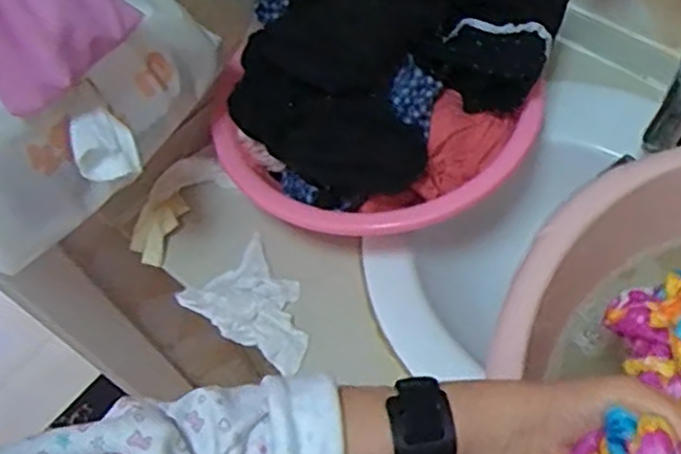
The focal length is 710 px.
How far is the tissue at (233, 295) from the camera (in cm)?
71.9
